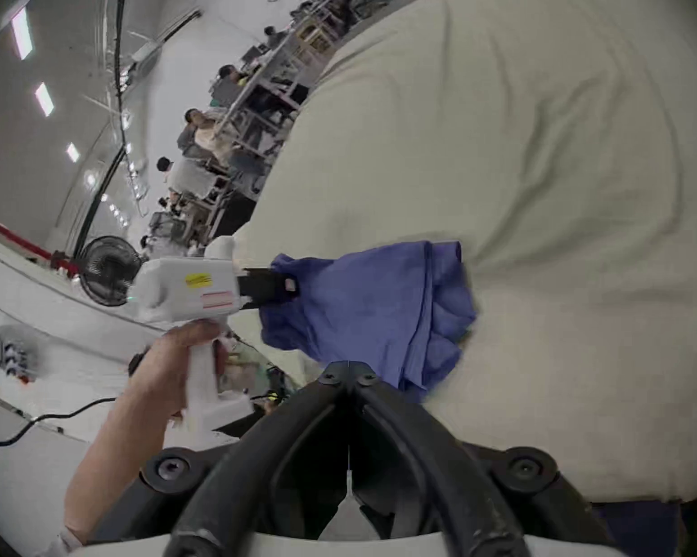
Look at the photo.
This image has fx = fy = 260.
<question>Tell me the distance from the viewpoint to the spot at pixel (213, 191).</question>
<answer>2.969 m.</answer>
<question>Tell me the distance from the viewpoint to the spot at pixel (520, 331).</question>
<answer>0.214 m.</answer>
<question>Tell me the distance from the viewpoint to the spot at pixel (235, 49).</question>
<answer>5.651 m.</answer>
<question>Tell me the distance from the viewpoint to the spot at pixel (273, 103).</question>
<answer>2.290 m.</answer>
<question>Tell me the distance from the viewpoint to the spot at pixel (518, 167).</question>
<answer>0.249 m.</answer>
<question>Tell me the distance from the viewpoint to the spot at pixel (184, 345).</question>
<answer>0.235 m.</answer>
